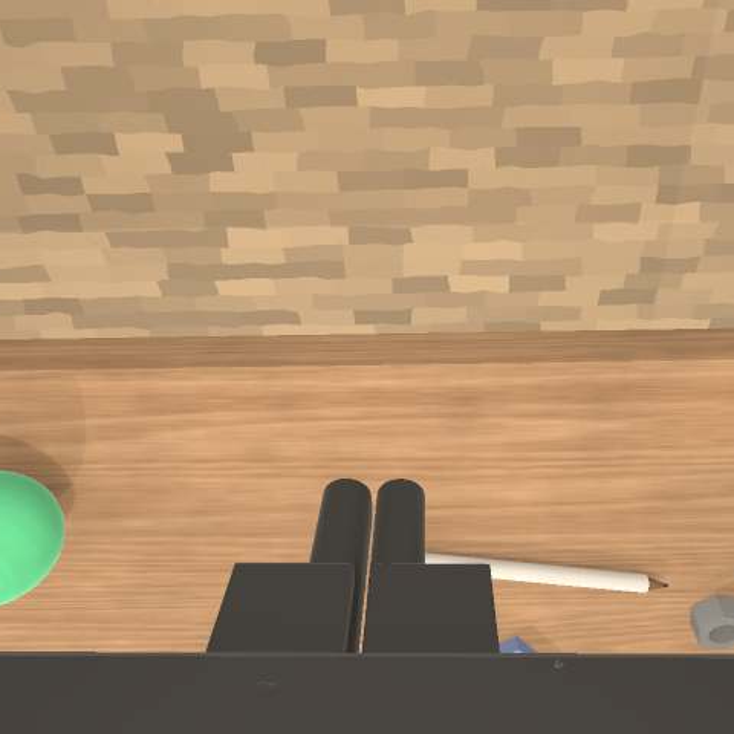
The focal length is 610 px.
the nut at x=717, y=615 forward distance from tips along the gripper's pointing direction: 4.2 inches
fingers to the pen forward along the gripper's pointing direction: 4.3 inches
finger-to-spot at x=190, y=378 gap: 5.9 inches
